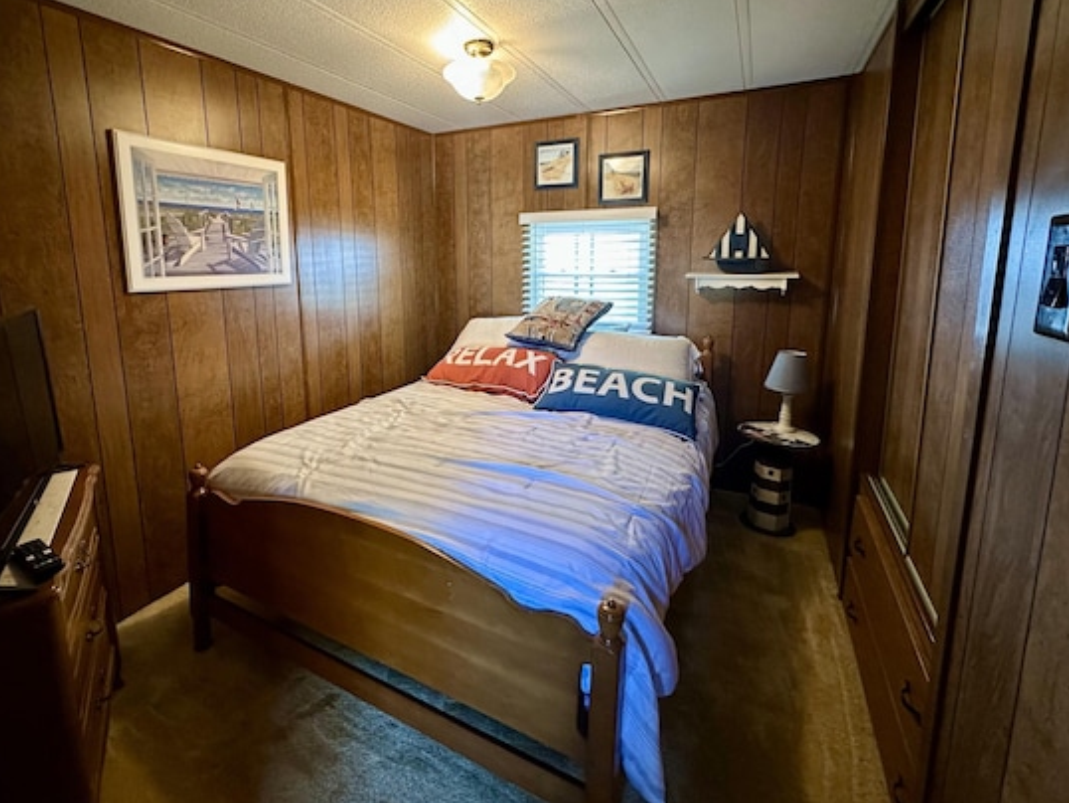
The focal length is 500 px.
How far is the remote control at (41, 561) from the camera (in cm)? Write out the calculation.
Edges: (18, 544), (50, 579)
Real size across the view ≈ 11.0 cm
Size in the image = sqrt((50 - 18)^2 + (579 - 544)^2) = 47 px
Depth = focal length * real size / size in the image = 500 * 11.0 / 47 = 117.0 cm
